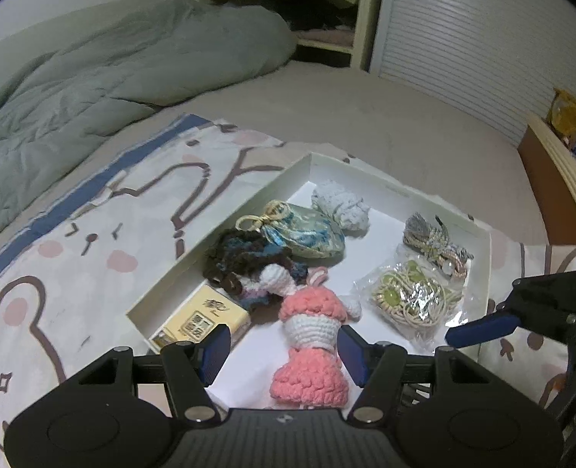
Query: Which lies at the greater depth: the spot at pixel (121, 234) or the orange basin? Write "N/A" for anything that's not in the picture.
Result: N/A
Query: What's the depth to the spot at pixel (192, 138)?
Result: 18.8 in
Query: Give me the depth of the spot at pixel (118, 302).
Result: 10.2 in
